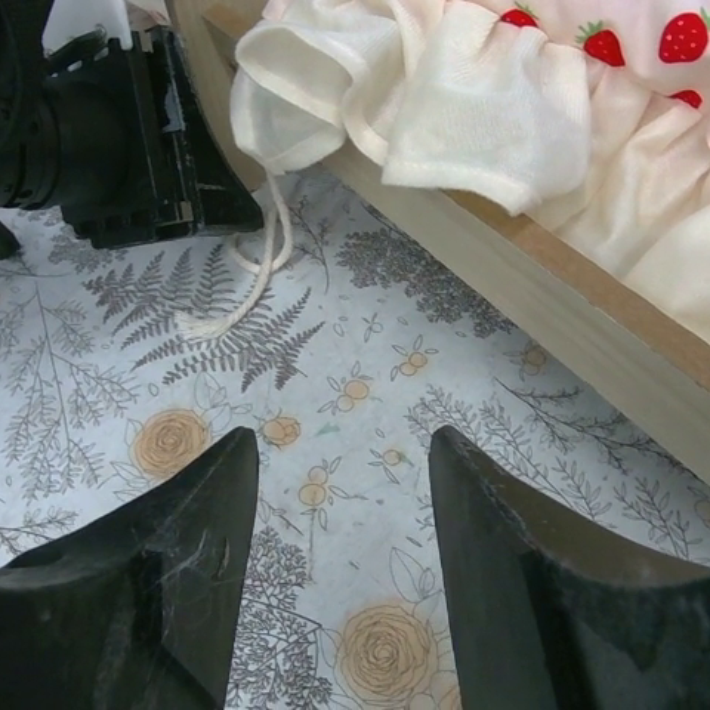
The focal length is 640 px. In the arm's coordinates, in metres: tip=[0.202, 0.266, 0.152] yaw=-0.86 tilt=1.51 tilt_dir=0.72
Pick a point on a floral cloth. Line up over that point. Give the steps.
Floral cloth: at (19, 391)
Spot straight below the gripper: (386, 614)
Error right in the picture ≈ -0.199 m
Error up in the picture ≈ 0.123 m
Picture right, in the arm's axes = (cos(yaw), sin(yaw)) = (cos(-0.86), sin(-0.86)) = (0.652, -0.758)
Picture up, in the arm's axes = (-sin(yaw), cos(yaw)) = (0.758, 0.652)
Move = error right * picture right + error up * picture up = -0.199 * (0.652, -0.758) + 0.123 * (0.758, 0.652) = (-0.037, 0.231) m
Target = tip + move = (0.202, 0.266) + (-0.037, 0.231) = (0.165, 0.497) m
Length of the move = sqrt((-0.037)^2 + 0.231^2) = 0.234 m
Already lined up (within 0.02 m)? 0.234 >= 0.02, so no
